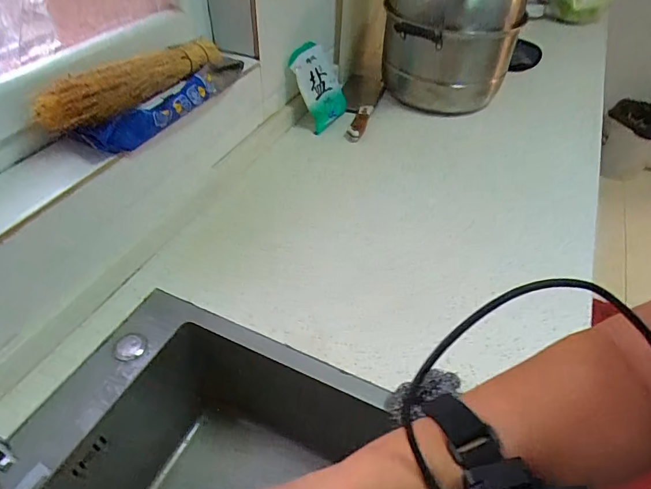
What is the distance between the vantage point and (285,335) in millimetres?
541

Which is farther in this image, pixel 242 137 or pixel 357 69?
pixel 357 69

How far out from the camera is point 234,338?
53.8 cm

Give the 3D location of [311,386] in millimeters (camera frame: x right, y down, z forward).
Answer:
(-16, 165, 513)

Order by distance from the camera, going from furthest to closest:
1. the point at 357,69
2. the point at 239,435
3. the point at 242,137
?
the point at 357,69 > the point at 242,137 > the point at 239,435

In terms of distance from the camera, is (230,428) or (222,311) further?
(230,428)

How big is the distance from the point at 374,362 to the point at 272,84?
0.529 m

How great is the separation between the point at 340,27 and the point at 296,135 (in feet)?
0.659

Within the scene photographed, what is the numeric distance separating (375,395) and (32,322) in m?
0.395

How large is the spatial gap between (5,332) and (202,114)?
0.357 meters

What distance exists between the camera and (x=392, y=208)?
0.734 m

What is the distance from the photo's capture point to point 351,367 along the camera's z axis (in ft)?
1.686

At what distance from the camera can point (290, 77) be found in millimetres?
804

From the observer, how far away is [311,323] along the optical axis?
0.555m

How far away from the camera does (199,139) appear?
0.652 m

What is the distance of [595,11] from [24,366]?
1.833 metres

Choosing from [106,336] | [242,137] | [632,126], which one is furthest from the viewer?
[632,126]

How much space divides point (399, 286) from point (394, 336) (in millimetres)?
84

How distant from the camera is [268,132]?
789mm

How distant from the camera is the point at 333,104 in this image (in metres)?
0.874

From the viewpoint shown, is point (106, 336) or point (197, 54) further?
point (197, 54)

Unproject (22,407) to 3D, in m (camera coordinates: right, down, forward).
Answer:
(-0.330, 0.177, 0.481)

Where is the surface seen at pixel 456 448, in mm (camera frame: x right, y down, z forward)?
(75, 117, 253)
